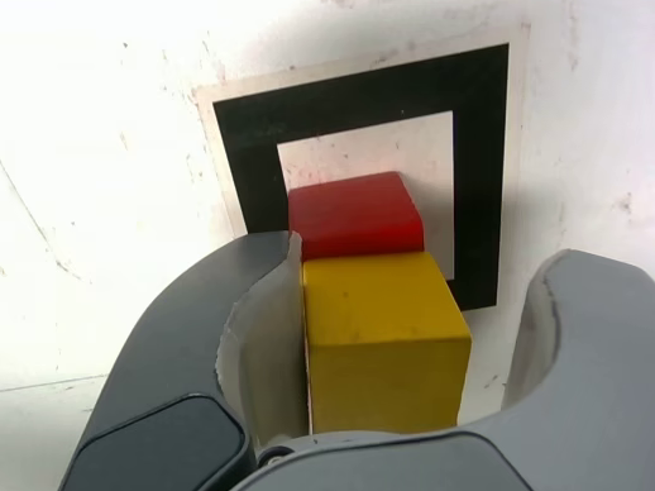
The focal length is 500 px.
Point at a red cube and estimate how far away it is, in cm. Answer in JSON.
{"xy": [353, 217], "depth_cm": 15.7}
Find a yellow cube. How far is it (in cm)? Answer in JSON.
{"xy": [382, 339], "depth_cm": 11.9}
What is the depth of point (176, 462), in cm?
6.5
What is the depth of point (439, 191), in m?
0.184
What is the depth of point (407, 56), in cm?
15.8
